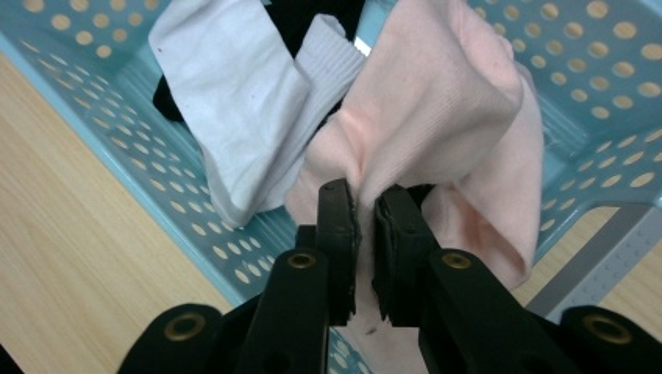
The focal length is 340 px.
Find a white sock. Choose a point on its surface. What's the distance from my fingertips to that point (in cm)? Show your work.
Where the fingertips would meet: at (357, 206), depth ~ 11.2 cm
White sock: at (234, 94), depth ~ 20.6 cm
Ahead = object depth - fingertip depth = 20.6 - 11.2 = 9.4 cm
Right of the fingertips ~ -6.7 cm
Down from the fingertips ~ -6.3 cm
Total distance = sqrt(ahead**2 + right**2 + down**2) = sqrt(9.4**2 + (-6.7)**2 + (-6.3)**2) = 13.2 cm
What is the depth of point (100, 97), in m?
0.194
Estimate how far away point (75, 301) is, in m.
0.231
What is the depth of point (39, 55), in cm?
17.4
